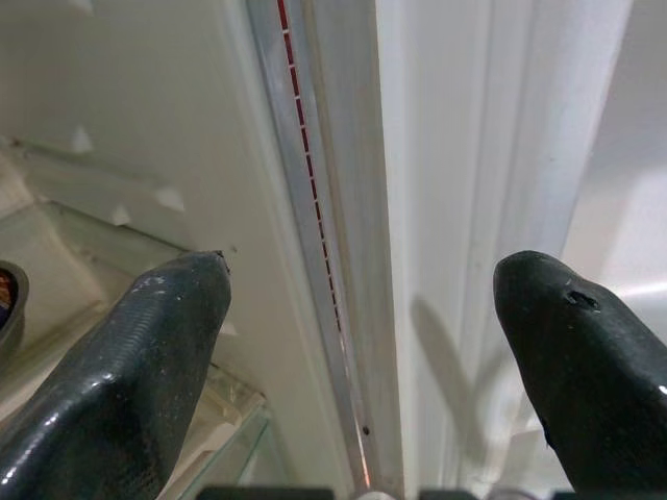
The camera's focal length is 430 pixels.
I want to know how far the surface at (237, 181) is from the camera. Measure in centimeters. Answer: Its depth is about 22.5 centimeters.
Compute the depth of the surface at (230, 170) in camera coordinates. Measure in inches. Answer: Estimated at 8.8 inches.
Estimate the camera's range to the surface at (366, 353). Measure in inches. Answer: About 11.0 inches from the camera.
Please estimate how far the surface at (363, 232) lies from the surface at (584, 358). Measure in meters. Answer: Looks like 0.149 meters.
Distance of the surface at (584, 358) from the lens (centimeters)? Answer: I'd estimate 6.7 centimeters.
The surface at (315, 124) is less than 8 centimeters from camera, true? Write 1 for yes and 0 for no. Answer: 0
